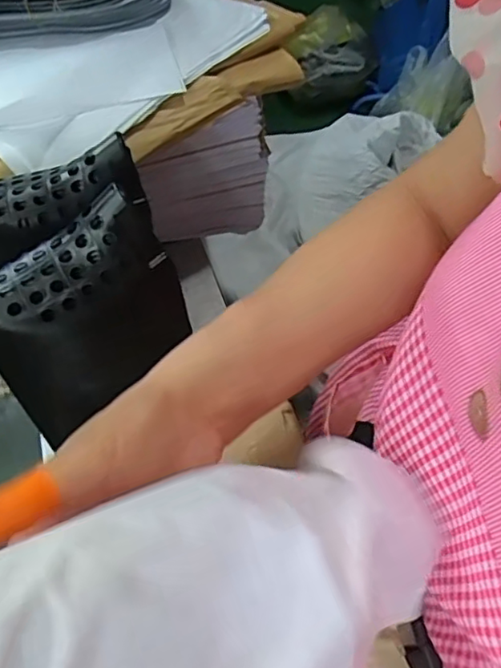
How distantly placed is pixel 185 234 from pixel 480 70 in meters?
0.561

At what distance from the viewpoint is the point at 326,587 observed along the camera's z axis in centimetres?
20.9

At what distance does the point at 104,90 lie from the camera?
0.578 meters

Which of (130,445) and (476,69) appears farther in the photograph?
(130,445)

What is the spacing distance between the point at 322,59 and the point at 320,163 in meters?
0.815

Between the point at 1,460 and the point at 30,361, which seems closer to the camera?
the point at 30,361

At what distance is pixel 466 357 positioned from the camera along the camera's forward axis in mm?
222

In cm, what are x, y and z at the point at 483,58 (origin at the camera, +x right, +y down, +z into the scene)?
(8.7, -10.4, 22.4)

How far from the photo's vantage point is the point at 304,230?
1167mm

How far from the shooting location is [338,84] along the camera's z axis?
1885mm

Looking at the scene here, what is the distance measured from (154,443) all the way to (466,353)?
0.135 meters

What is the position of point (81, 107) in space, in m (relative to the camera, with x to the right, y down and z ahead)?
(-0.169, -0.227, 0.570)

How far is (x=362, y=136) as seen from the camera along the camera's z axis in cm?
127.3

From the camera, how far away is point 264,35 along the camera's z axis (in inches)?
26.27

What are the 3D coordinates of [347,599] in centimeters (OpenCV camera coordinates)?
(3.2, 8.8, 20.9)

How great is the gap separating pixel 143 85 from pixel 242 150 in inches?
5.76

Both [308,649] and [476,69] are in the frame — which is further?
[476,69]

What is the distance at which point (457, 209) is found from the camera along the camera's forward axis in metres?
0.337

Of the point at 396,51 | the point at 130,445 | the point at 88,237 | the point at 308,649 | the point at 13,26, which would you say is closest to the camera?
the point at 308,649

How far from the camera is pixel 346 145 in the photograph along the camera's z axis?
1271 mm

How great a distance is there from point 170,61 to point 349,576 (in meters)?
0.565

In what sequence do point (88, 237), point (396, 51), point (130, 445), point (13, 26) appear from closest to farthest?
point (130, 445) → point (88, 237) → point (13, 26) → point (396, 51)

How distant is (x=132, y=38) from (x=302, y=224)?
1.923 ft
